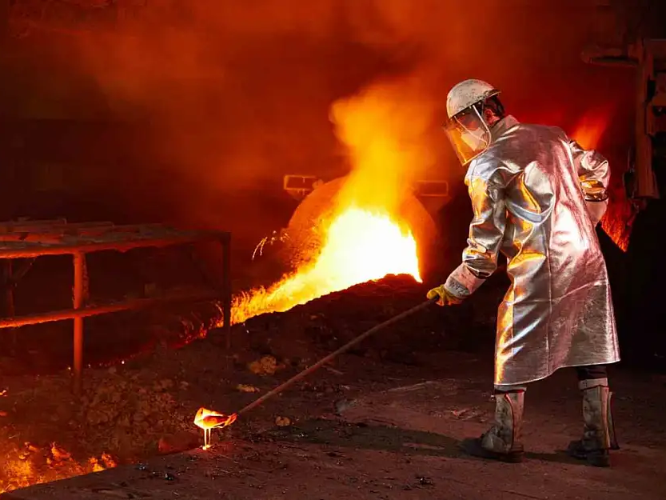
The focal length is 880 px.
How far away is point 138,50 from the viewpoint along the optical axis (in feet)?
38.5

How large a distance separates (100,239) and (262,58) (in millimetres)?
5759

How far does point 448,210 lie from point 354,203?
3.33 ft

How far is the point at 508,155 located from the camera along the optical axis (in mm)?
3855

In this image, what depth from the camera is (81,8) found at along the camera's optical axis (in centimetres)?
985

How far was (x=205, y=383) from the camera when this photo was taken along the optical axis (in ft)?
20.6

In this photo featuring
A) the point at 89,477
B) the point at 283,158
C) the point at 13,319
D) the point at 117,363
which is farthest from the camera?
the point at 283,158

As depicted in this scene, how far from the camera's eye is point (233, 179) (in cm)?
1183

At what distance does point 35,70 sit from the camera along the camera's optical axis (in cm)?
1289

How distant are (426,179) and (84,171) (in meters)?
5.69

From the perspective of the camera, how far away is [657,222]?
8096 mm

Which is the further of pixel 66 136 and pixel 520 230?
pixel 66 136

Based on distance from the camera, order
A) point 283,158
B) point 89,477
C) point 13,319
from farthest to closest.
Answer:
1. point 283,158
2. point 13,319
3. point 89,477

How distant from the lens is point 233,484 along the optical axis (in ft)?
12.1

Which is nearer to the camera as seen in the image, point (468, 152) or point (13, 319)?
point (468, 152)

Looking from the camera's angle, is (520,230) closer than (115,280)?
Yes

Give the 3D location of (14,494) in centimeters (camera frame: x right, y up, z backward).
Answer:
(-127, -98, -345)

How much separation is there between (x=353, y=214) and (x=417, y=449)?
551cm

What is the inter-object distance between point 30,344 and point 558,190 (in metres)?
5.94

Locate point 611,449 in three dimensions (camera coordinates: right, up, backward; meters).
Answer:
(1.32, -0.95, -4.24)

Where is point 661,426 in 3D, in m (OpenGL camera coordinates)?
(1.71, -0.92, -4.66)

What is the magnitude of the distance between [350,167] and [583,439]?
6414mm

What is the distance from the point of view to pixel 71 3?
9679 millimetres
